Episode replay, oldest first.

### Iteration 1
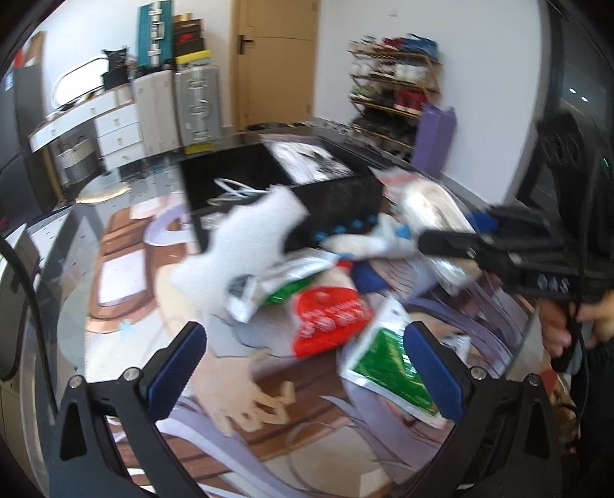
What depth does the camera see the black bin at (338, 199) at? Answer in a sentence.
That's 188 mm.

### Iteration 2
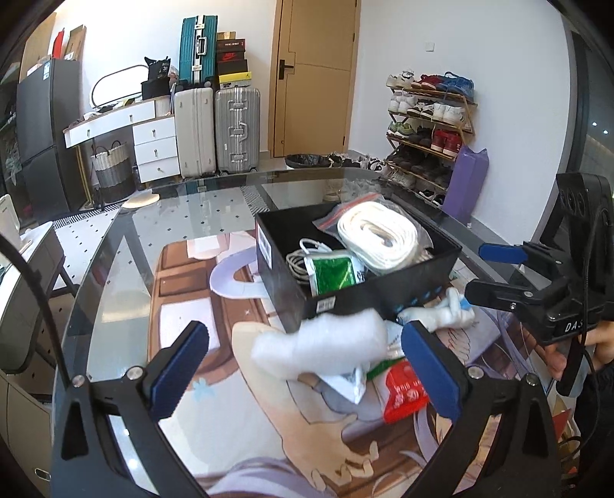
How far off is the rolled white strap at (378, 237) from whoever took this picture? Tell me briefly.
200 mm from the camera.
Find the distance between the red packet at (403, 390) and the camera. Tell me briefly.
Roughly 136 mm from the viewpoint.
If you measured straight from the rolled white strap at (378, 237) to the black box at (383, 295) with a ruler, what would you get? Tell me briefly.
Around 54 mm, point to point.
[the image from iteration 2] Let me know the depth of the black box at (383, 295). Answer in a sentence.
I'd estimate 172 mm.
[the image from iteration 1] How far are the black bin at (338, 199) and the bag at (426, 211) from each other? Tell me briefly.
Straight line: 72 mm.

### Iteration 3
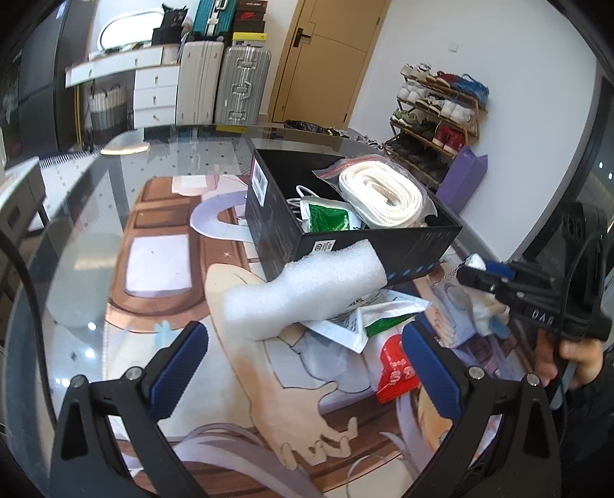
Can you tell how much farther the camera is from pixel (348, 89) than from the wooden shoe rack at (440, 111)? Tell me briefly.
Estimated 942 mm.

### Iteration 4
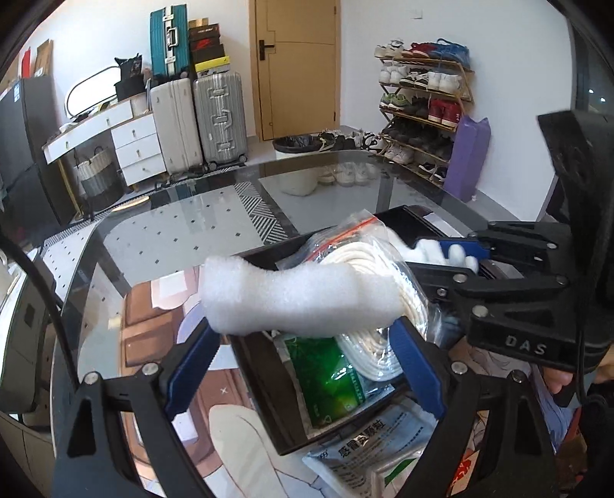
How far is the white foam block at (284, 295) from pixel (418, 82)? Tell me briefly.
Just about 1607 mm.
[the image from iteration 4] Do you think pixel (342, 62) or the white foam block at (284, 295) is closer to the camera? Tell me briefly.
The white foam block at (284, 295), I think.
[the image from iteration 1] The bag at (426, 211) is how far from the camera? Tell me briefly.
Around 147 mm.
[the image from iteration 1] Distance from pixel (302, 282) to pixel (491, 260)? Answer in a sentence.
The distance is about 119 mm.
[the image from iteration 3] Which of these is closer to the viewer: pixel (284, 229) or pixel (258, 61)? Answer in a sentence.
Pixel (284, 229) is closer.
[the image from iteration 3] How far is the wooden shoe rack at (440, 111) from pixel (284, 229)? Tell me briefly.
Looks like 1615 mm.
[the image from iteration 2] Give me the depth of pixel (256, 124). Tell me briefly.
1575 mm.
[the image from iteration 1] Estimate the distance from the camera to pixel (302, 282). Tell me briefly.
About 153 mm.
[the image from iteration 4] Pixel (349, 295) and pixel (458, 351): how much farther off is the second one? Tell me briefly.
by 63 mm
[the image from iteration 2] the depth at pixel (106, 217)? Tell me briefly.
Looks like 1221 mm.
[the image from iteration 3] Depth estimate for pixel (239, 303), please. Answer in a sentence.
Its depth is about 122 mm.
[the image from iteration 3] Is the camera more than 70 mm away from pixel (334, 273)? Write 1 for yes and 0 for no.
1
